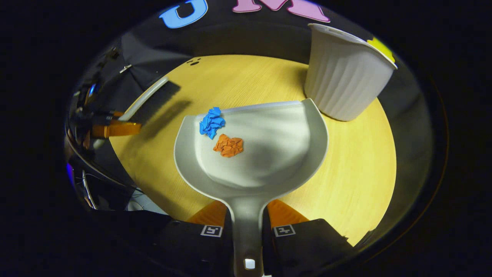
[request] From the camera's point of view, is the white dustpan or the crumpled blue paper at x=211, y=122 farther away?
[reply] the crumpled blue paper
[request] How wide must the gripper open to fit around the crumpled orange paper at x=229, y=145? I need it in cm. Say it as you would aloud.
[reply] four centimetres
[request] I'm wondering how far the white dustpan at x=265, y=154 is from the crumpled blue paper at x=211, y=122. I need it in cm. Say it as you would aloud.
[reply] ten centimetres
